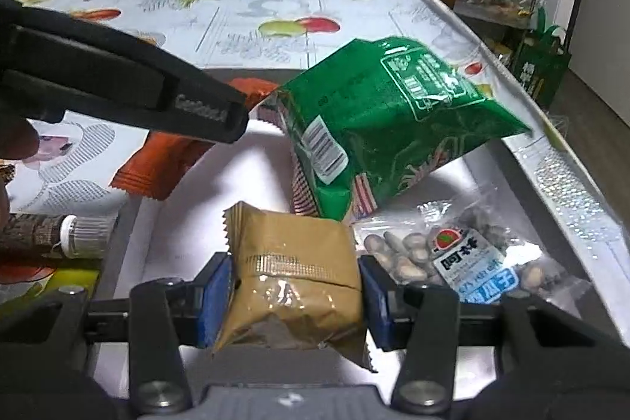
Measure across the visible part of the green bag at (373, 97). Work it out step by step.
Real size ≈ 8.1 cm
Edges: (346, 45), (417, 181)
Size in pixels = √((417 - 346)² + (181 - 45)²) = 153 px
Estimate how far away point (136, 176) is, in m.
0.160
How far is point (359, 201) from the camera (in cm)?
21.1
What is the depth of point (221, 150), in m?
0.276
